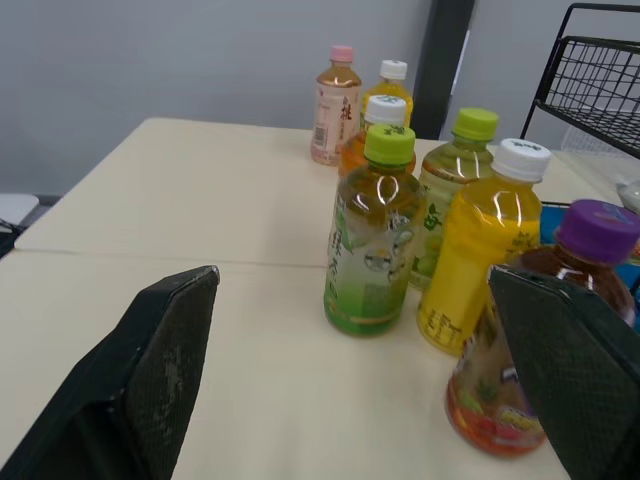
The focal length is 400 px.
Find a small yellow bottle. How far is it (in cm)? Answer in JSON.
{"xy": [492, 224], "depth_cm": 23.0}
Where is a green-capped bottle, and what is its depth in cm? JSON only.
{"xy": [378, 215], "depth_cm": 23.8}
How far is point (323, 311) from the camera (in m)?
0.32
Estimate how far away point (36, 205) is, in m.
0.76
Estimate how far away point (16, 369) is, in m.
0.25
